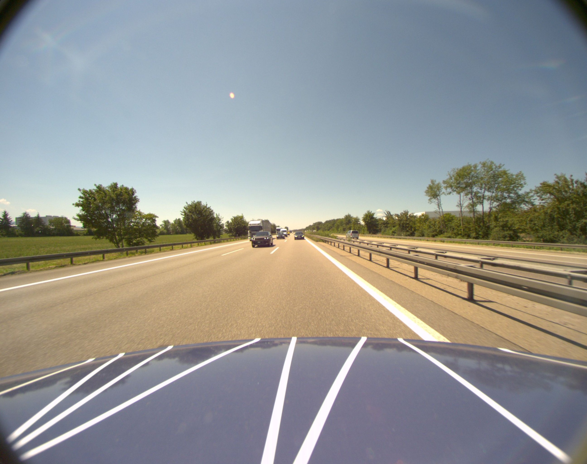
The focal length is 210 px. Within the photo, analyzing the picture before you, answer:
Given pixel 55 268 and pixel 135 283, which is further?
pixel 55 268

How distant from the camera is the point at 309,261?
36.5ft

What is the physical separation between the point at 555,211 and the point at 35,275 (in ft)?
128

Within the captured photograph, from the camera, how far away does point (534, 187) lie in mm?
22650

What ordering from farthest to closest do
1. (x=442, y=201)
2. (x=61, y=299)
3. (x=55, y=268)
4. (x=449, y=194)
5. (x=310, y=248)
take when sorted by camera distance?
(x=442, y=201), (x=449, y=194), (x=310, y=248), (x=55, y=268), (x=61, y=299)

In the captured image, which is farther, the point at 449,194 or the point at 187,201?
the point at 187,201

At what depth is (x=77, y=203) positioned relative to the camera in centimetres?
2009

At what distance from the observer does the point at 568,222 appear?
63.1 feet

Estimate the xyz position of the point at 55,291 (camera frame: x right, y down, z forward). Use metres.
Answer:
(-7.72, 1.83, 6.64)

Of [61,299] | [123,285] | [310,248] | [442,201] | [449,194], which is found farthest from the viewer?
[442,201]

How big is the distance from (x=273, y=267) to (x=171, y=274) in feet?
14.1

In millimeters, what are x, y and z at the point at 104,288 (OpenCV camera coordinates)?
(-6334, 1787, 6855)

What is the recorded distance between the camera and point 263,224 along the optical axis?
41.7m

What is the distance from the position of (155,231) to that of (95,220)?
6.13m

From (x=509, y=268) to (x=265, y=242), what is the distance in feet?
58.4

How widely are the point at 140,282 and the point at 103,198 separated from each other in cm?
1945

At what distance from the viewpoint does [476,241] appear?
84.6 feet

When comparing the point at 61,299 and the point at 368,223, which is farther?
the point at 368,223

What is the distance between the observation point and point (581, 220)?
60.7 feet

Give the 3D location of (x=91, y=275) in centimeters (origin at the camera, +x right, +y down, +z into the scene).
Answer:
(-937, 189, 948)

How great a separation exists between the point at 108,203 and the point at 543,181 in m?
44.5

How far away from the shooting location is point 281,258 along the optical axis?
12.5 m

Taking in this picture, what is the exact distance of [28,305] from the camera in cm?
537
